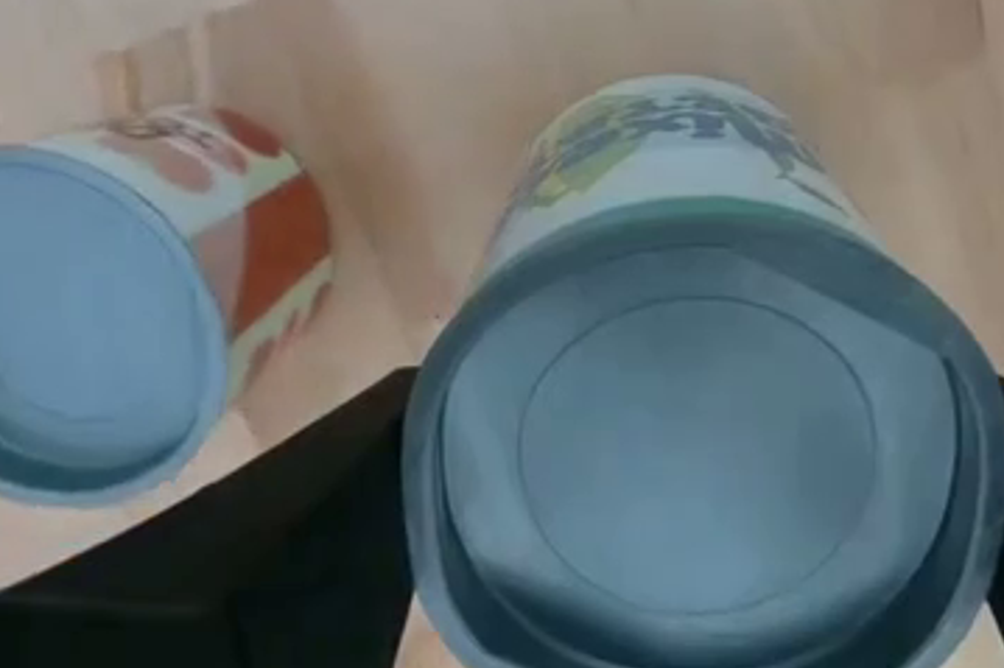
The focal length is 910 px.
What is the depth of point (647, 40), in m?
0.19
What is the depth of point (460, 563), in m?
0.10
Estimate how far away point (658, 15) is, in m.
0.19
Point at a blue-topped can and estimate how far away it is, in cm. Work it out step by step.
Pixel: (694, 470)
Opposite edges: (453, 650), (896, 264)
Size in pixels = √((896 - 453)² + (650 - 264)²) = 588 px
Actual size ≈ 6.0 cm
Distance from the camera = focal length · actual size / size in pixels = 910 · 6.0 / 588 = 9.3 cm
